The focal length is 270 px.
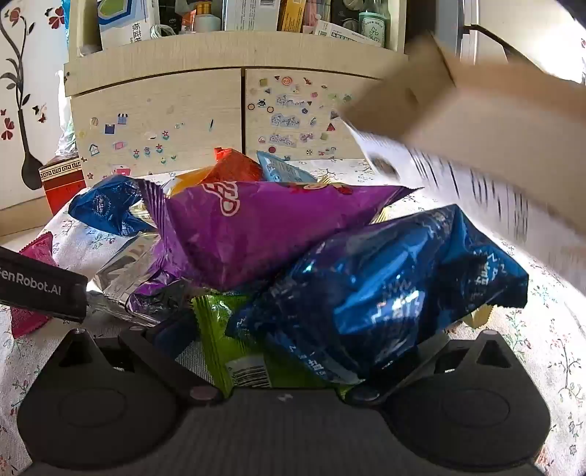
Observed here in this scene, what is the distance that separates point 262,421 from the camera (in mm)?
47

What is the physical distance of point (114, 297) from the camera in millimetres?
119

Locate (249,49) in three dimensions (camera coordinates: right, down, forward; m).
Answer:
(-0.049, -0.274, 0.297)

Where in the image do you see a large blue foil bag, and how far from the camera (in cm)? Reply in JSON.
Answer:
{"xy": [396, 289], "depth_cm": 6.4}

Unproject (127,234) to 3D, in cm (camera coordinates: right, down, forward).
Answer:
(-14.3, -1.4, 21.8)

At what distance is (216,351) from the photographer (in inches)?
4.22

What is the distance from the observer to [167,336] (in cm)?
9.3

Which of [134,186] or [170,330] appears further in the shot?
[134,186]

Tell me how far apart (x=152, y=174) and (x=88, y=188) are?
0.114 m

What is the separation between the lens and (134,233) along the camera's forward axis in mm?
218

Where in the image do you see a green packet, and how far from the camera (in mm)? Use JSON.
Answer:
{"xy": [234, 341], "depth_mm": 107}

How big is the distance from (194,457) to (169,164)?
1.316 ft

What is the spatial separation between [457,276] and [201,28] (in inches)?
16.63

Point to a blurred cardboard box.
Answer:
[476,139]

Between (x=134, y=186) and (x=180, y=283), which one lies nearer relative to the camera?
(x=180, y=283)

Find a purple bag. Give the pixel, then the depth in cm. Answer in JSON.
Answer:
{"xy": [264, 227], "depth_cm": 9.3}

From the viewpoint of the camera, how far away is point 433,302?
0.067 meters

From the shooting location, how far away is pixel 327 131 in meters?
0.397

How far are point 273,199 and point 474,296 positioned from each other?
74mm

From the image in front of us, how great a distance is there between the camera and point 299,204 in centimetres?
9.5

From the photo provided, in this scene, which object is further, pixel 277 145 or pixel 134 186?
pixel 277 145
